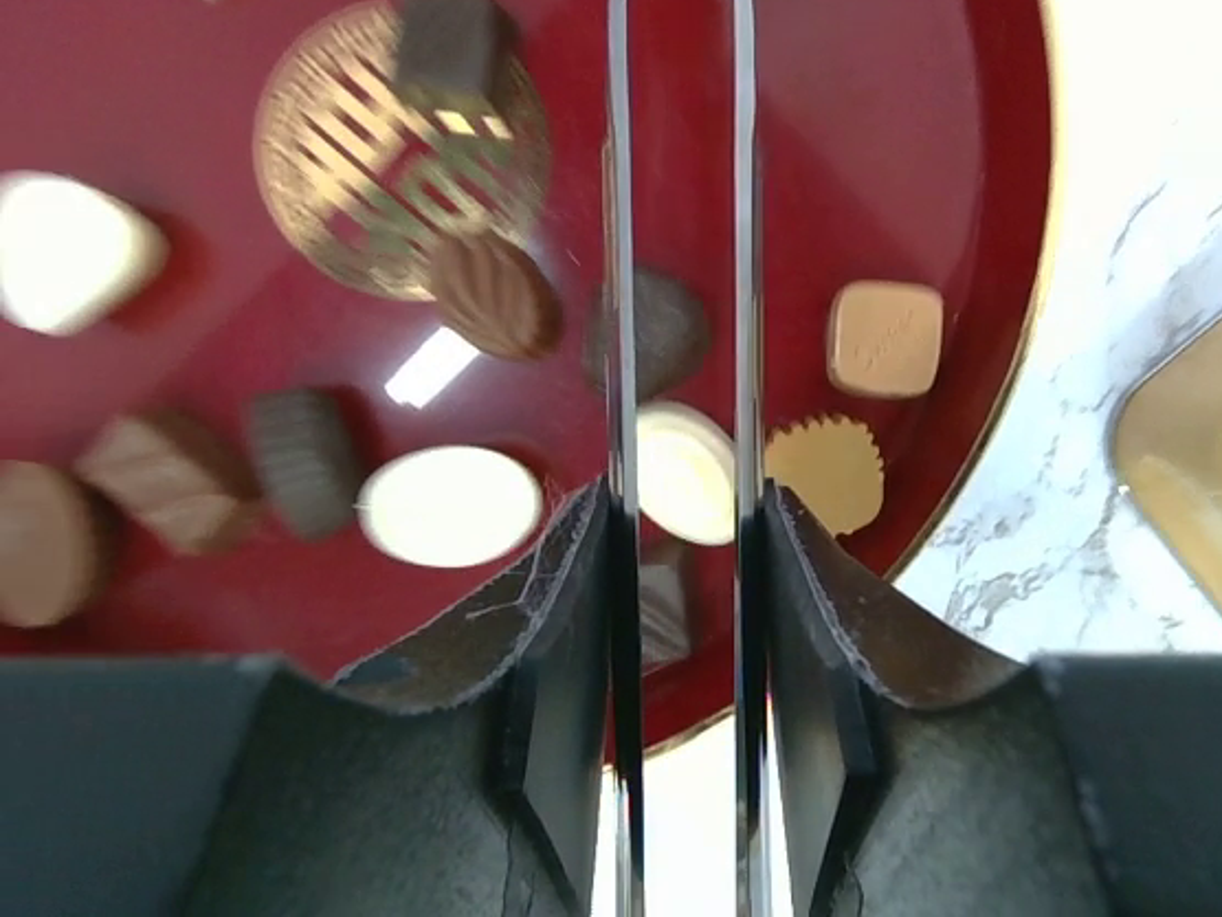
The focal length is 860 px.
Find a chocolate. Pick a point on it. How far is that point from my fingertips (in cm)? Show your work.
Where the fingertips would meet: at (688, 511), depth ~ 14.9 cm
Chocolate: at (495, 300), depth ~ 19.5 cm
Forward = object depth - fingertip depth = 19.5 - 14.9 = 4.6 cm
Right of the fingertips ~ -4.4 cm
Down from the fingertips ~ -4.1 cm
Straight-line distance = sqrt(forward**2 + right**2 + down**2) = sqrt(4.6**2 + (-4.4)**2 + (-4.1)**2) = 7.6 cm
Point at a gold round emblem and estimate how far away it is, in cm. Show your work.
Pixel: (359, 170)
Opposite edges: (263, 97), (535, 219)
Size in pixels = sqrt((535 - 263)**2 + (219 - 97)**2) = 298 px
Real size ~ 7.4 cm
Depth = focal length * real size / size in pixels = 860 * 7.4 / 298 = 21.4 cm
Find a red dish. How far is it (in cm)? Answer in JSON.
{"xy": [902, 42], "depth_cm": 20.8}
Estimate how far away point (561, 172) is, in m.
0.209
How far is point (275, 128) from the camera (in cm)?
20.9
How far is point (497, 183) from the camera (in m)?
0.209
